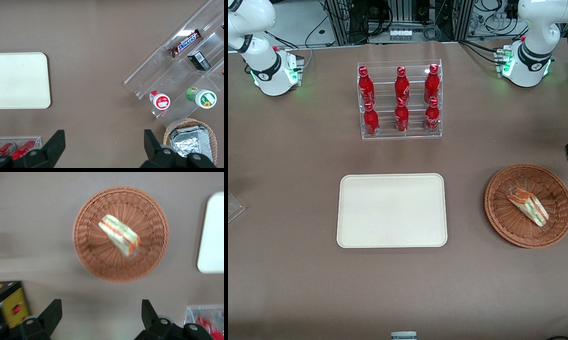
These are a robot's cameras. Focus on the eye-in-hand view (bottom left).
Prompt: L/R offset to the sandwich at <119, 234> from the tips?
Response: Something like 3.0 cm right.

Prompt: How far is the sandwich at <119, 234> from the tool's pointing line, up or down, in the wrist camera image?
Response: Move 7.9 cm up.

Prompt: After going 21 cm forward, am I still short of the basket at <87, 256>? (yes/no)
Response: yes

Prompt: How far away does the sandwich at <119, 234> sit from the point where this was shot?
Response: The depth is 36.6 cm.

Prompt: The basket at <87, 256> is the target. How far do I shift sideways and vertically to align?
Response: Jog 7.0 cm left and 0.9 cm up.

